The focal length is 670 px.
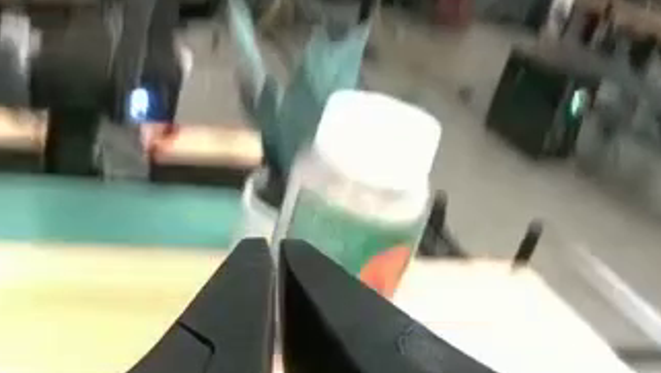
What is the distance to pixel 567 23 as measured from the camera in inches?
152.38

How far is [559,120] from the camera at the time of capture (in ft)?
11.450

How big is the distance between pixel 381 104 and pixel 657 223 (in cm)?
313.1

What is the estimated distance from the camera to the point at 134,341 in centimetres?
29.3

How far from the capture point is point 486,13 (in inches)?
180.08

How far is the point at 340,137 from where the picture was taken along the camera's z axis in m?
0.290

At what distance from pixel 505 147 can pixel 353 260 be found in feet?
11.229

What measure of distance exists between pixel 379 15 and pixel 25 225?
3957 millimetres

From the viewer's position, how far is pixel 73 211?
24.31 inches

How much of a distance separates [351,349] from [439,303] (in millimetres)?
327

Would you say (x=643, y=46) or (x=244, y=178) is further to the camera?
(x=643, y=46)

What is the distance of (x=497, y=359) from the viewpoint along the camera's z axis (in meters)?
0.358

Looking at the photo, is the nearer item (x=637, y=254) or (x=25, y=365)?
(x=25, y=365)

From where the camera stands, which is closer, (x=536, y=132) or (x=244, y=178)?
(x=244, y=178)

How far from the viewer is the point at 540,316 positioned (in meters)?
0.407

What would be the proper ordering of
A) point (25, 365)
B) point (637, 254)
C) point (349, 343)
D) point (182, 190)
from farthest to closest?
1. point (637, 254)
2. point (182, 190)
3. point (25, 365)
4. point (349, 343)

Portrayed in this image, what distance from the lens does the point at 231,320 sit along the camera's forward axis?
0.076m

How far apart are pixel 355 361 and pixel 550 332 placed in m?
0.349

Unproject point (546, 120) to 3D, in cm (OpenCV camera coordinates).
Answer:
(104.5, -33.0, 350.2)

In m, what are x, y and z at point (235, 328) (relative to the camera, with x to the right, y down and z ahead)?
(-0.011, 0.016, 0.075)

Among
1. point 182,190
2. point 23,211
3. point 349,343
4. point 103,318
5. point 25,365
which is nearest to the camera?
point 349,343

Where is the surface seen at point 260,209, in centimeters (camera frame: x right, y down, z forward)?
(-6.3, 1.9, 59.0)

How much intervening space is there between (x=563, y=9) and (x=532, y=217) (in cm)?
168.7
